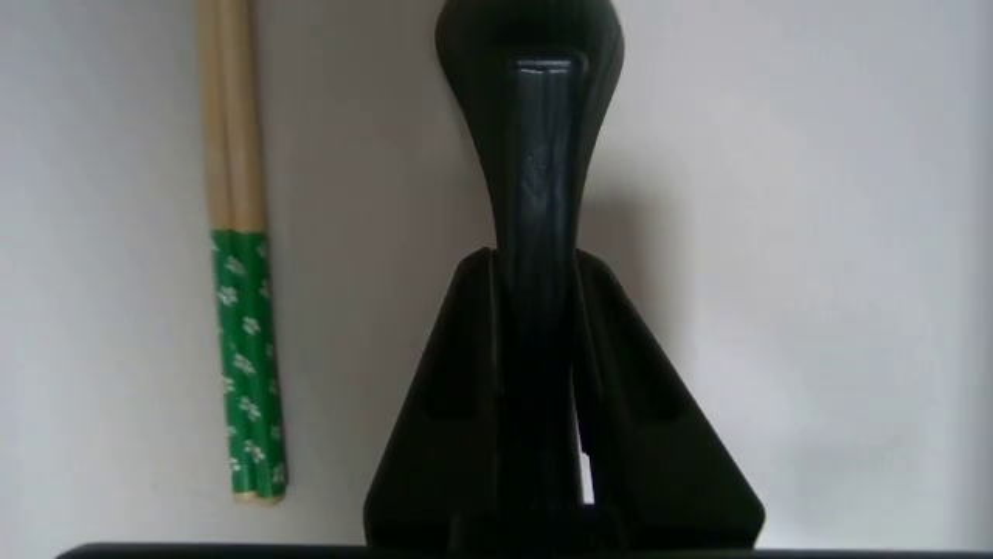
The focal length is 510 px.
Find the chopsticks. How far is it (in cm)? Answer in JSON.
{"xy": [241, 311], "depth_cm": 13.7}
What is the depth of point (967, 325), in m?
0.155
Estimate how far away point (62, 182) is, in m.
0.138
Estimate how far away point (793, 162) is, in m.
0.146
